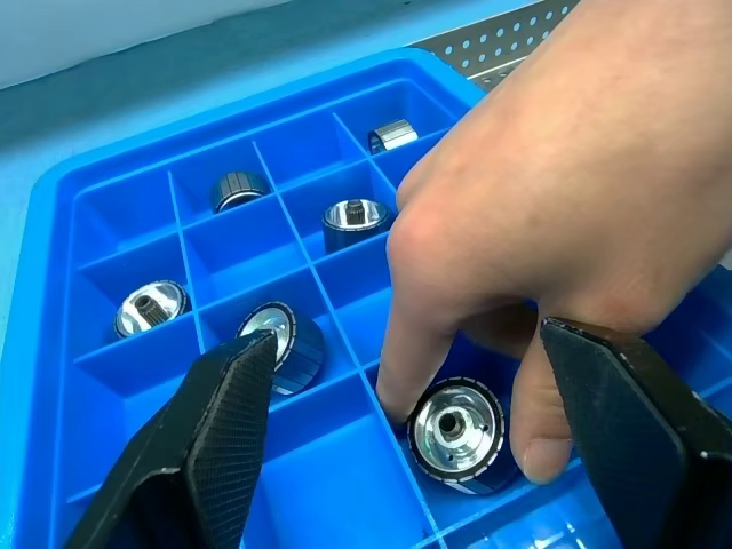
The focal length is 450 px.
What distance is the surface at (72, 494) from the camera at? 14 cm
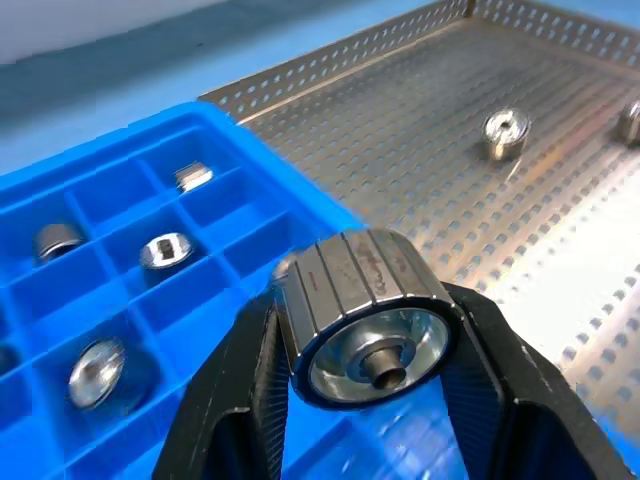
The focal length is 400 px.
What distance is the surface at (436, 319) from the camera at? 8 cm
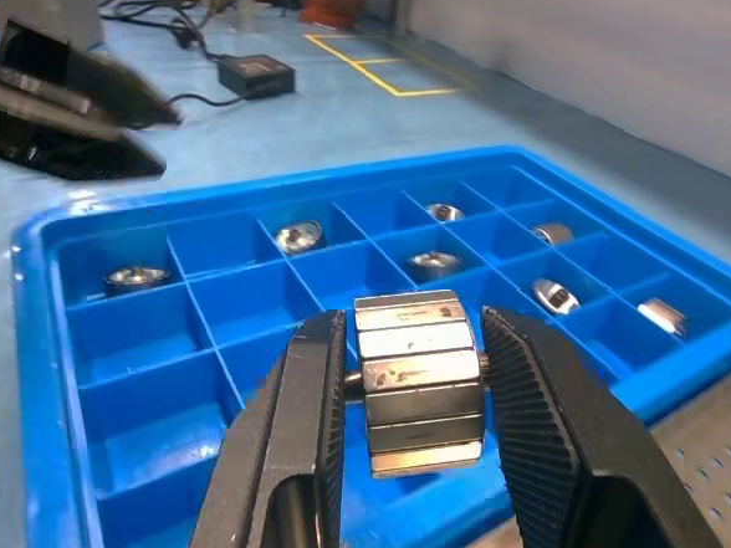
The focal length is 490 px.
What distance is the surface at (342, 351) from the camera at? 9 cm
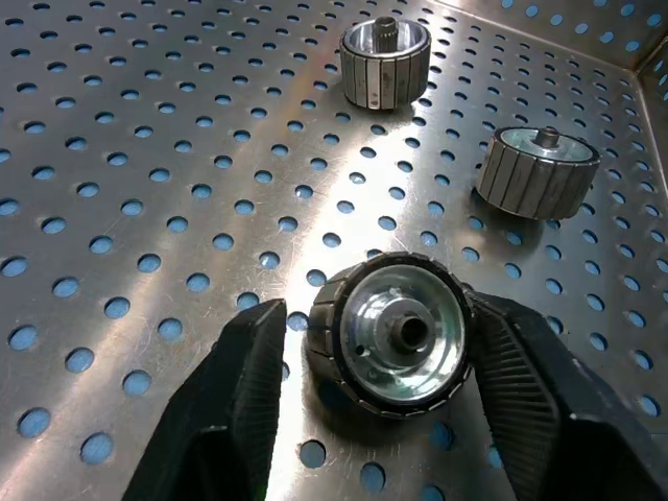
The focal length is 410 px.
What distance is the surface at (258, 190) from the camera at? 15 cm
